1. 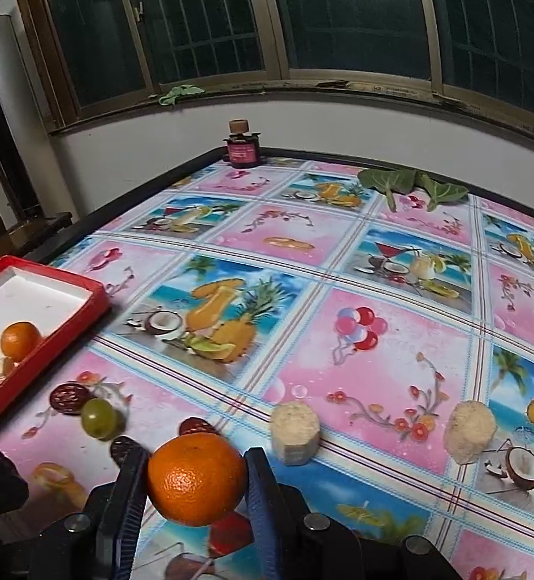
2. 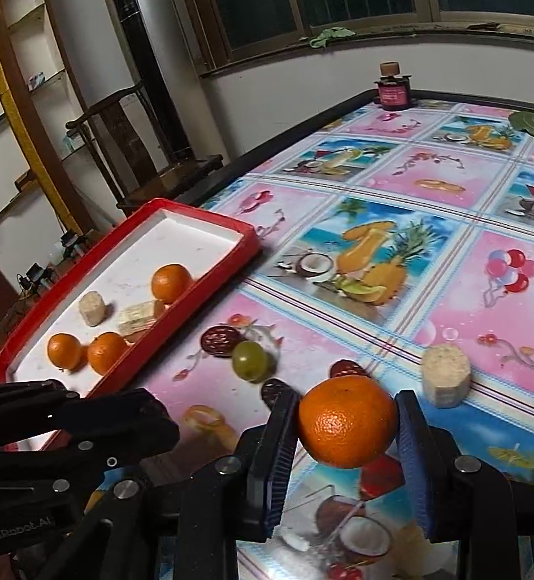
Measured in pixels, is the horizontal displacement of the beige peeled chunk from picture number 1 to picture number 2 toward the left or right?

right

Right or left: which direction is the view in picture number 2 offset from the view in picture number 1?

left

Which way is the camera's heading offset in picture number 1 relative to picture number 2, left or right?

right

